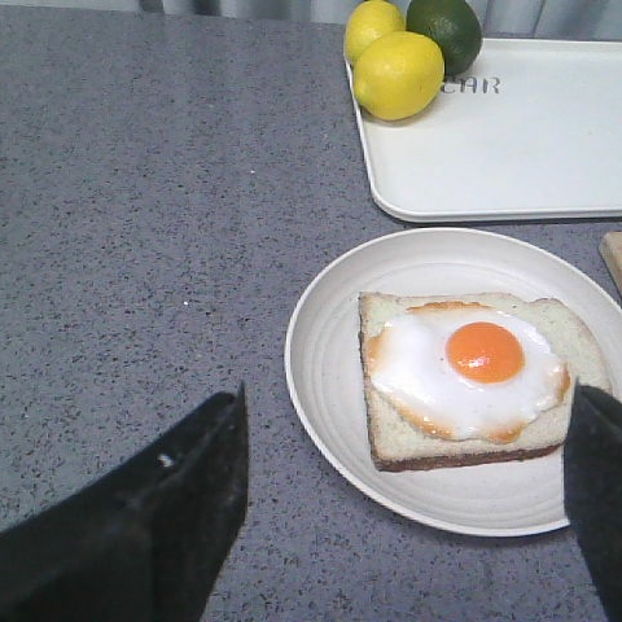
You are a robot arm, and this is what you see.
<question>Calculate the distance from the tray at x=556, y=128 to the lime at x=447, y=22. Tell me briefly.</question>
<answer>Straight line: 13.1 cm.</answer>
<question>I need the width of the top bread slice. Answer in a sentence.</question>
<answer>It measures about 13.3 cm.</answer>
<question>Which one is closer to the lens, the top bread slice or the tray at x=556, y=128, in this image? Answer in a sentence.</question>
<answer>Pretty sure it's the top bread slice.</answer>
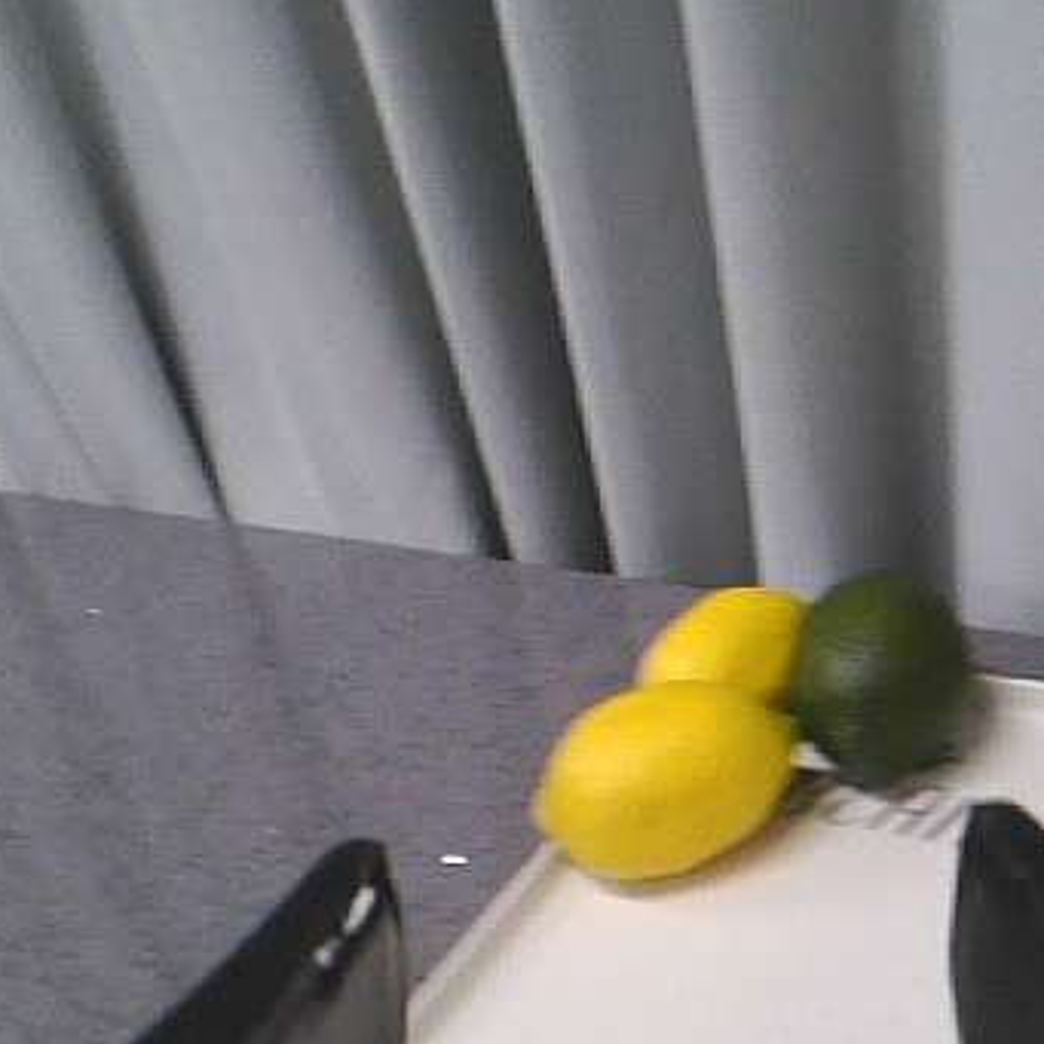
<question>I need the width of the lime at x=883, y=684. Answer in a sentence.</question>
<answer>It measures about 6.6 cm.</answer>
